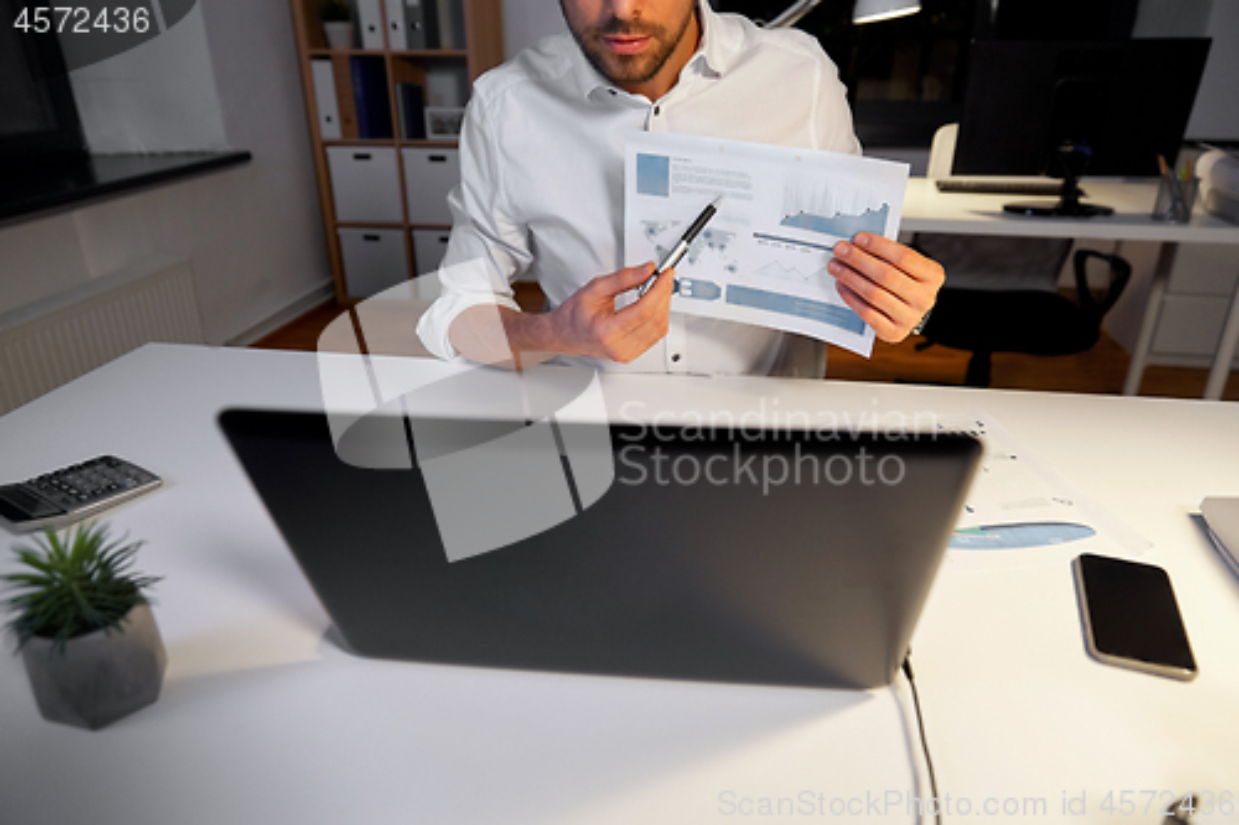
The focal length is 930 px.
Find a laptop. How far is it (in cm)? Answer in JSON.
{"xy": [628, 551], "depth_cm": 51.0}
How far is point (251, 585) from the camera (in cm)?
66.3
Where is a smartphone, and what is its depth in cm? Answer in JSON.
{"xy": [1133, 618], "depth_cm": 62.3}
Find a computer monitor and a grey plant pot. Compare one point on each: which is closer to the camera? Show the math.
Computer monitor: pixel (1076, 110), depth: about 172.6 cm
Grey plant pot: pixel (97, 672), depth: about 53.5 cm
Comparison: 53.5 < 172.6
Answer: grey plant pot
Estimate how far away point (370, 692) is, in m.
0.578
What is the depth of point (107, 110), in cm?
219.6
